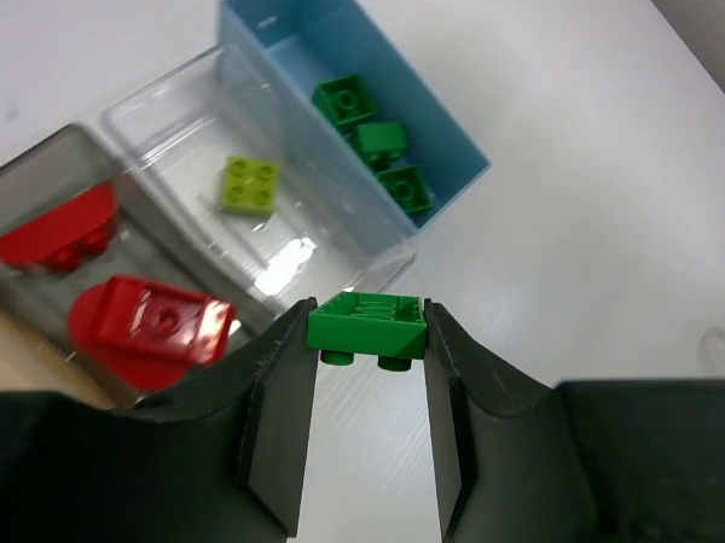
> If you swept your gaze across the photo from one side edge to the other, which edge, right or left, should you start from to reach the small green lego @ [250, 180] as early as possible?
left
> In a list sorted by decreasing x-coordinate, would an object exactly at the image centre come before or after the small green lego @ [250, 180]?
before
